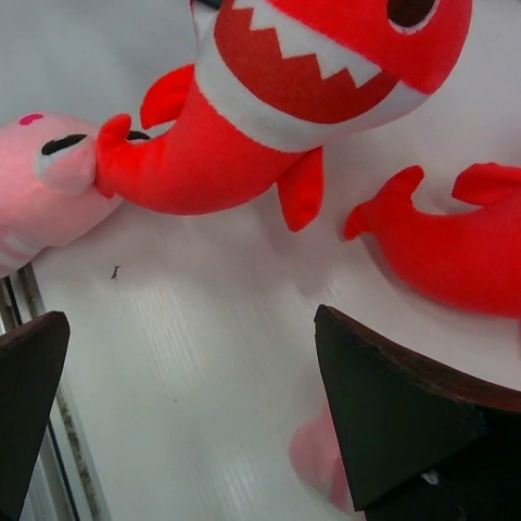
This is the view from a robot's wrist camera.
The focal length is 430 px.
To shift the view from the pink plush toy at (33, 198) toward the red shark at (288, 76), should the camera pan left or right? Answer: Right
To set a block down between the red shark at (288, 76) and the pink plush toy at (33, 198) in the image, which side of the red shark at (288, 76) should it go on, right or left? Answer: Left
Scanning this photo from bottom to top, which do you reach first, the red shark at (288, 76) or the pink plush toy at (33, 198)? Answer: The pink plush toy
